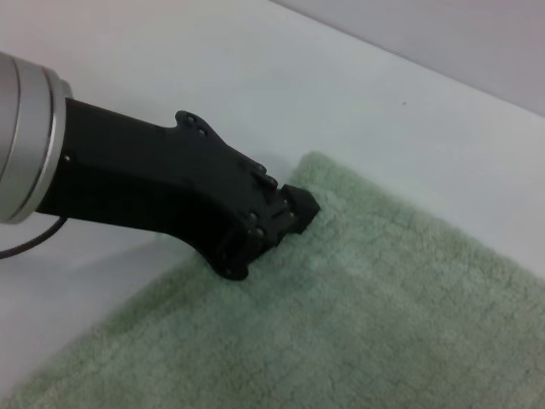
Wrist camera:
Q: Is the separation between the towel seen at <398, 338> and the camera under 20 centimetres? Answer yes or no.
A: no
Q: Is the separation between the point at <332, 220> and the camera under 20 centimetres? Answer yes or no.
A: no
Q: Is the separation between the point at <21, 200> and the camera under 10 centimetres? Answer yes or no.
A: no
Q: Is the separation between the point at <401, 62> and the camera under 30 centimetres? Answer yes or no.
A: no
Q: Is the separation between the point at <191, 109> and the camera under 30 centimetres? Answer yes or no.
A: no
